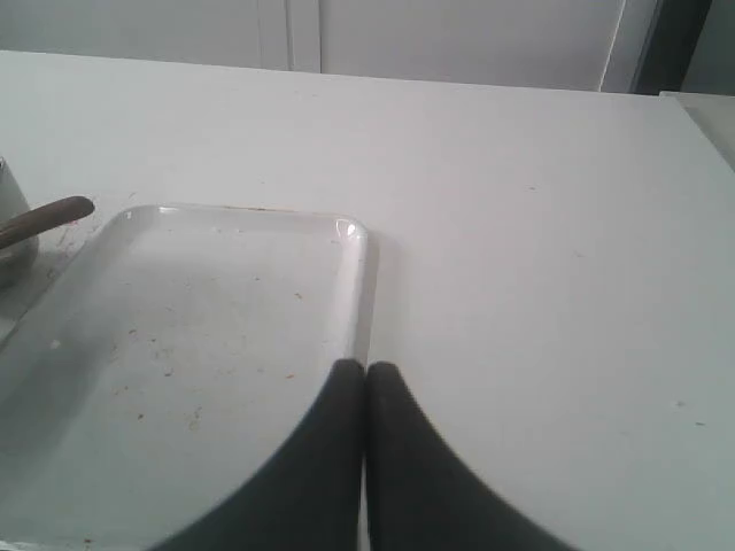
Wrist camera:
Between the point at x=319, y=327 and the point at x=595, y=181, the lens is nearest to the point at x=319, y=327.
Seen from the camera, the tray at pixel x=231, y=323 lies at a depth of 14.5 inches.
A straight line from the tray at pixel x=231, y=323 to the point at x=595, y=181 would be 13.8 inches long.
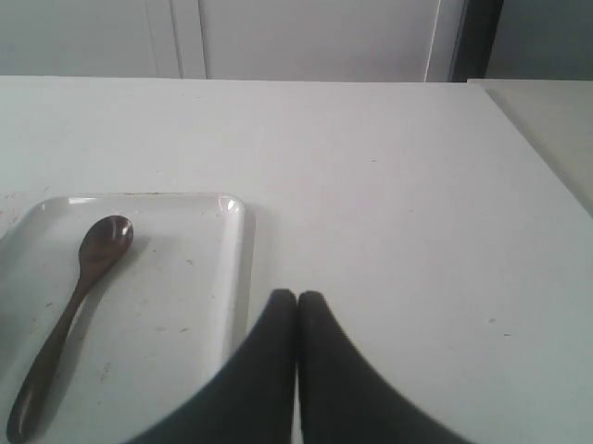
Between the point at x=57, y=69 and the spoon at pixel x=75, y=294, the lens is nearest to the spoon at pixel x=75, y=294.
Seen from the camera, the tray at pixel x=177, y=278 lies at a depth of 14.7 inches.
A straight line from the point at x=381, y=284 to the tray at pixel x=177, y=278 would be 6.6 inches long.
